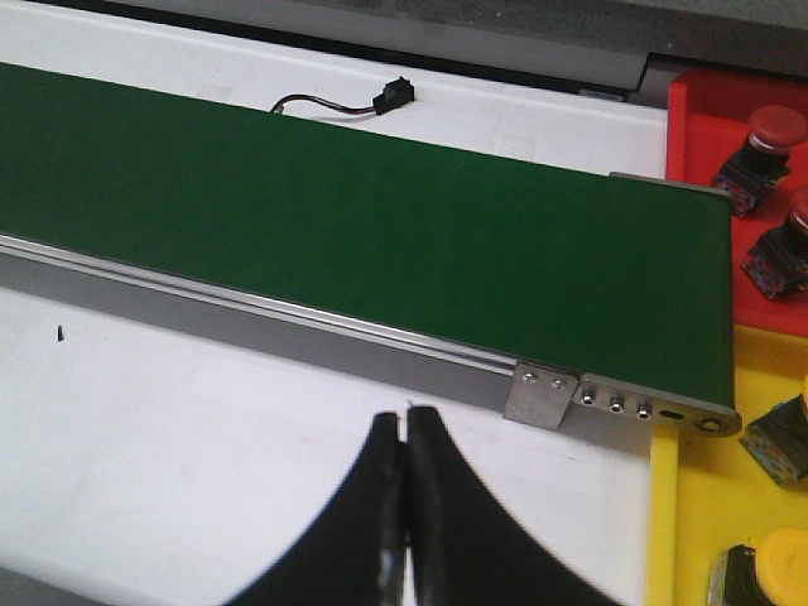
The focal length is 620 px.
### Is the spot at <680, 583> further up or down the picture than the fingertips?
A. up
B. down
B. down

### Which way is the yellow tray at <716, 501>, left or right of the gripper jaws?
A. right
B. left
A. right

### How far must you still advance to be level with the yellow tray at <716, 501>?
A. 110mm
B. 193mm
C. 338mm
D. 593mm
B. 193mm

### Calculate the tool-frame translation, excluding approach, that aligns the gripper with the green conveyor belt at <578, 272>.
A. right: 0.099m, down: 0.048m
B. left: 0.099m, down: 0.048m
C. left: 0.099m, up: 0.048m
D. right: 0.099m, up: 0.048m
A. right: 0.099m, down: 0.048m

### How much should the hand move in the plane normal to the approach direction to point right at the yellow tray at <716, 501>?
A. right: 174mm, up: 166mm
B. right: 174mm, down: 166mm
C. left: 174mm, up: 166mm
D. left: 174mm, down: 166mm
B. right: 174mm, down: 166mm

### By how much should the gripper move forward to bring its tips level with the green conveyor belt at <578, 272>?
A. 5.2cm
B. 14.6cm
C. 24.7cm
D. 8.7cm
C. 24.7cm

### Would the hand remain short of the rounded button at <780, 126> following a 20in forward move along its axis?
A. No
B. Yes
A. No

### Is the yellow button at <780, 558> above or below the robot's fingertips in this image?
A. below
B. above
A. below

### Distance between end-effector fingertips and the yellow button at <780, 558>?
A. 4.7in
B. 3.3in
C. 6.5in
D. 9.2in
D. 9.2in

